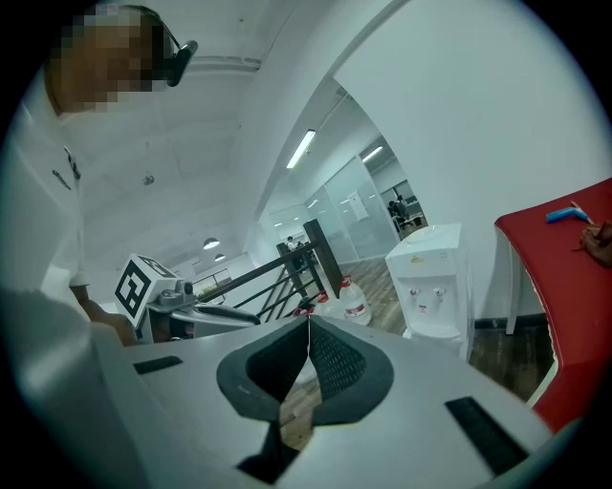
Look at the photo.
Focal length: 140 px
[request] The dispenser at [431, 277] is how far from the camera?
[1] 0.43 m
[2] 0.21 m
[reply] [1]
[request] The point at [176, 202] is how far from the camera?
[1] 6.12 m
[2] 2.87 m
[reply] [2]
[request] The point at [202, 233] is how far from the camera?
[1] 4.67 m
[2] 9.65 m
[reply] [1]
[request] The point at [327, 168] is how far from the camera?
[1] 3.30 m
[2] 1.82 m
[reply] [1]
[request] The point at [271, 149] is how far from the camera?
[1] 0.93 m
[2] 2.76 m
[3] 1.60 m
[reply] [3]
